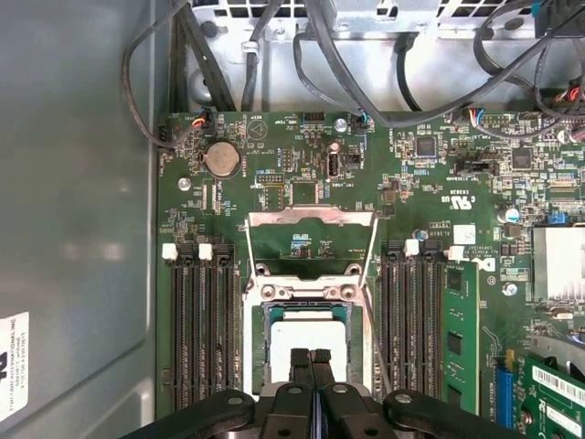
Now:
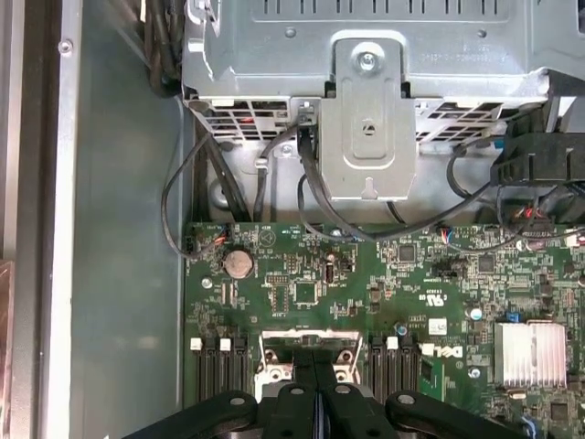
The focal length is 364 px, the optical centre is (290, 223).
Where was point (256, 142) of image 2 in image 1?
[244, 21]
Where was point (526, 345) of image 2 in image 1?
[575, 252]
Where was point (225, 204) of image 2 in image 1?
[208, 98]
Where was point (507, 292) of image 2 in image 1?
[548, 192]
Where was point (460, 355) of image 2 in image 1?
[492, 268]
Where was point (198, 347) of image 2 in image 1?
[173, 256]
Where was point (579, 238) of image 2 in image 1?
out of view
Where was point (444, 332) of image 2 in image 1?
[473, 241]
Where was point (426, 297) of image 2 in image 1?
[450, 199]
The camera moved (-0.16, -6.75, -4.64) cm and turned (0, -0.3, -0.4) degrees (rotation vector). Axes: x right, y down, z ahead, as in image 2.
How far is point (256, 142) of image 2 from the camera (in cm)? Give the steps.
Same point in image 1: (244, 21)
Lens distortion: small
Corrected for the turn = (244, 21) rotated by (0, 0.3, 0.4) degrees = (247, 21)
Disparity in y = 21 − 142 = -121 px
Pixels from centre = 21 − 223 = -202 px
Depth = (focal length × move down − pixels from centre × move ahead) ÷ disparity = (364 × (-6.75) − (-202) × (-4.64)) ÷ (-121) = (-2457 − 937.28) ÷ (-121) = -3394.28 ÷ (-121) = 28.1 cm
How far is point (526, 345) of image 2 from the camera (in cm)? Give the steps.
Same point in image 1: (575, 252)
Lens distortion: small
Corrected for the turn = (575, 252) rotated by (0, 0.3, 0.4) degrees = (578, 254)
Disparity in y = 254 − 345 = -91 px
Pixels from centre = 254 − 223 = 31 px
Depth = (focal length × move down − pixels from centre × move ahead) ÷ disparity = (364 × (-6.75) − 31 × (-4.64)) ÷ (-91) = (-2457 − (-143.84)) ÷ (-91) = -2313.16 ÷ (-91) = 25.4 cm
